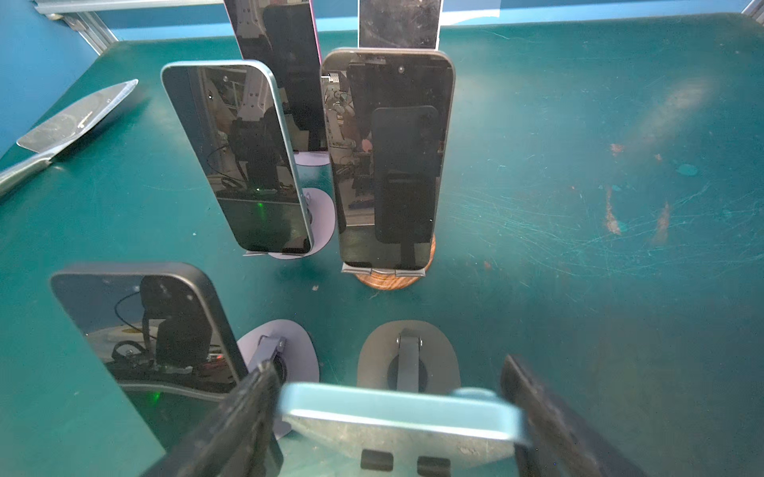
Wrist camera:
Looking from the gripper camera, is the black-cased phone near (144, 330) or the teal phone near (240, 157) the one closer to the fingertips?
black-cased phone
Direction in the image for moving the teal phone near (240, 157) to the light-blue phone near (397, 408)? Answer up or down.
down
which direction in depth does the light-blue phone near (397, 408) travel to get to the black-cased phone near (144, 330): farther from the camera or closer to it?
farther
